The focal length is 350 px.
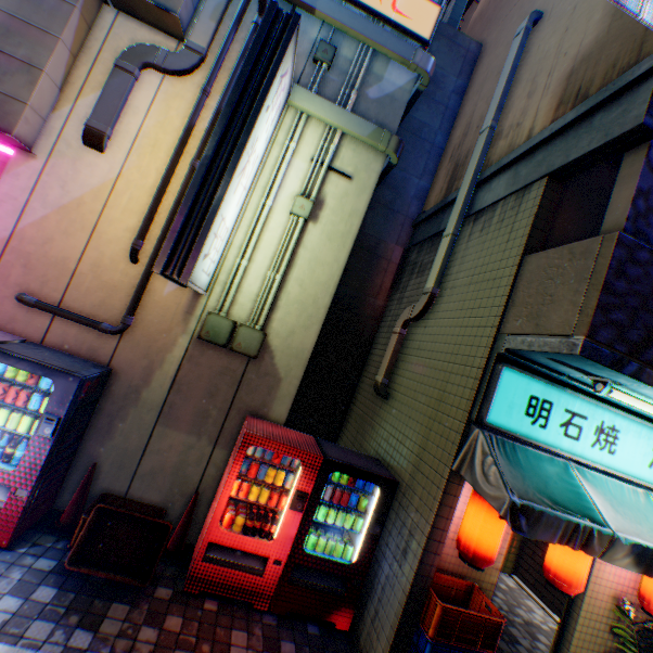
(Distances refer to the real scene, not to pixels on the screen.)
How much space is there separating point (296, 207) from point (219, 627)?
5.58 m

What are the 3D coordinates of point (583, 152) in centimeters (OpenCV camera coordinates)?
(292, -198, 391)

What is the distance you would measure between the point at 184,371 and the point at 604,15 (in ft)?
24.9

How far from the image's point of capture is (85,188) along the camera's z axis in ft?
16.4

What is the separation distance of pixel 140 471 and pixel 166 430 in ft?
2.23

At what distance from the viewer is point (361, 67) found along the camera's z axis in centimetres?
579

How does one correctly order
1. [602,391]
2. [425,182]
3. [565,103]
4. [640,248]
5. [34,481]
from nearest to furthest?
[640,248] < [602,391] < [34,481] < [565,103] < [425,182]

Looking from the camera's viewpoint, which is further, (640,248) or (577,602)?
(577,602)

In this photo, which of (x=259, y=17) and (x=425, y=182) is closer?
(x=259, y=17)

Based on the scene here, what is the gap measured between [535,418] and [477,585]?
2.47 m

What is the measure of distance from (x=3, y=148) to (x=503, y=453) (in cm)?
818

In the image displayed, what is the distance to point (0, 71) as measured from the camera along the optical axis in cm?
440

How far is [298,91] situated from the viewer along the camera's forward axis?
17.6 ft

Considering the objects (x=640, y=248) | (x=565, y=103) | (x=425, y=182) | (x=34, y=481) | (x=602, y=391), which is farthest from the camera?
(x=425, y=182)

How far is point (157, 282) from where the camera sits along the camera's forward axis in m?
5.19

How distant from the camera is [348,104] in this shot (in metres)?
5.64

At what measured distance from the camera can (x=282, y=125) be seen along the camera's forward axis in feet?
18.2

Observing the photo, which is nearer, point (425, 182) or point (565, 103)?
point (565, 103)

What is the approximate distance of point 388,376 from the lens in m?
6.51

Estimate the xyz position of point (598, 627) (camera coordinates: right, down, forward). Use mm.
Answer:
(4048, 4476, 5282)

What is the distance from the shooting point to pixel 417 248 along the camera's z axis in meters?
8.01

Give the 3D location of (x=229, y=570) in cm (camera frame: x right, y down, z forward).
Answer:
(-123, 309, 447)

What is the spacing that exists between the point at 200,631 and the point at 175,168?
5.91 metres
